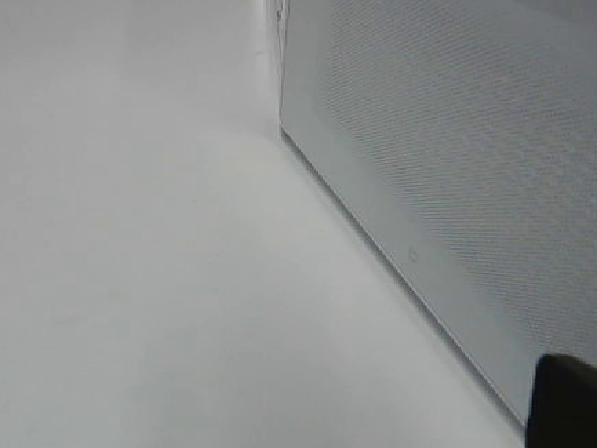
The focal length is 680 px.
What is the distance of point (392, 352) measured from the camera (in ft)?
1.364

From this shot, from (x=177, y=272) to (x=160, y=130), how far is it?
0.482 feet

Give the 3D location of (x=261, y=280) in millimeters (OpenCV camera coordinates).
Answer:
(-25, 37, 447)

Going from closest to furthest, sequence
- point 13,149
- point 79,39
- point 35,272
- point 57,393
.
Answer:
1. point 57,393
2. point 35,272
3. point 13,149
4. point 79,39

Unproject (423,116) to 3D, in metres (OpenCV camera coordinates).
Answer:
(0.069, -0.059, 0.382)

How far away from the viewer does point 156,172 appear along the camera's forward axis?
1.673ft

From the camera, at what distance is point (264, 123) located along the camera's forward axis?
21.90 inches

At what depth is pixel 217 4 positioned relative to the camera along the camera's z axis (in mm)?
675

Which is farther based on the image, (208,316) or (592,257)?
(208,316)

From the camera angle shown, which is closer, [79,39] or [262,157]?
[262,157]

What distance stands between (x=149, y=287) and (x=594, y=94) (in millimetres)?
281

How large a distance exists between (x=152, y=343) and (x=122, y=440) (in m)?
0.062

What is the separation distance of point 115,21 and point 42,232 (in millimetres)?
270

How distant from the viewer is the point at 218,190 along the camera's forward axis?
50.1cm

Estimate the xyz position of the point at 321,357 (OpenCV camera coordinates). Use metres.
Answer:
(0.014, 0.081, 0.410)

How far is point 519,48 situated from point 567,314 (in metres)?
0.126

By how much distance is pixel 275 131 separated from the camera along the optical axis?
21.68 inches

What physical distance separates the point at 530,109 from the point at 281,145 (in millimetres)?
255

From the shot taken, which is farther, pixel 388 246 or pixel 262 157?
pixel 262 157

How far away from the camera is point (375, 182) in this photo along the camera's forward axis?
1.470ft

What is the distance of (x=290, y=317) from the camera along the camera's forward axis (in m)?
0.429

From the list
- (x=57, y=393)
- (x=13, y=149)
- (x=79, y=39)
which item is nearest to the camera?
(x=57, y=393)

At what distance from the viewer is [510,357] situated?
383mm
